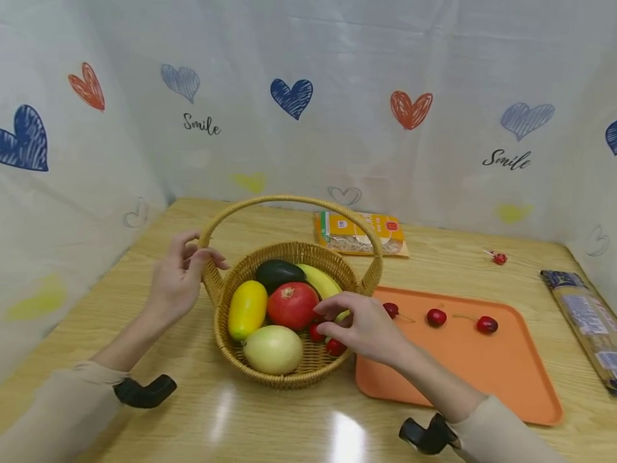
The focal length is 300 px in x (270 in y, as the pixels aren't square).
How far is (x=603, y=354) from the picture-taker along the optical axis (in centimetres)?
46.5

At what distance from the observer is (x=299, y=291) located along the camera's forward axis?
18.66 inches

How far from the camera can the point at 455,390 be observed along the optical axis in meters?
0.296

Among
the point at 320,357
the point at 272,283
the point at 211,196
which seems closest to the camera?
the point at 320,357

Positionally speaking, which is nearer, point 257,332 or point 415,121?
point 257,332

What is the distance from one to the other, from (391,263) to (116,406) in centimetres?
51.4

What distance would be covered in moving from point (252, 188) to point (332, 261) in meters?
0.314

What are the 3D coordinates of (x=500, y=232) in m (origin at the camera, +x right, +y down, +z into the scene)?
(0.477, 0.003, 0.713)

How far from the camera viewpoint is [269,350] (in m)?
0.401

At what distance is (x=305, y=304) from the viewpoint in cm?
46.2

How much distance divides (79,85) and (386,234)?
62.0cm

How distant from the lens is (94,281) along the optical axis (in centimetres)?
57.6

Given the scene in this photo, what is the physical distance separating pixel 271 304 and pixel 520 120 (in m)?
0.549

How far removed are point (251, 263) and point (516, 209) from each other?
592 millimetres

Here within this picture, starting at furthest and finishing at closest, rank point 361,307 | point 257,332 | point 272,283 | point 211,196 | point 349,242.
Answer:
1. point 211,196
2. point 349,242
3. point 272,283
4. point 257,332
5. point 361,307

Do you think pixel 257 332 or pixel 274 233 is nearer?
pixel 257 332

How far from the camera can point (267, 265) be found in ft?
1.744

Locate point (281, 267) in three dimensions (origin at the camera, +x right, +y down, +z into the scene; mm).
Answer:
(-46, 70, 529)

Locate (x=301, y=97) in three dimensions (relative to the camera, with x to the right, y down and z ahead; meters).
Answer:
(-0.013, -0.263, 0.532)

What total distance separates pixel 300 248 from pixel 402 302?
22.1 cm

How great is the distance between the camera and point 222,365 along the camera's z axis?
466 millimetres

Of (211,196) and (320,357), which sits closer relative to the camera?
(320,357)

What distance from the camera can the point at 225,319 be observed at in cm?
46.4
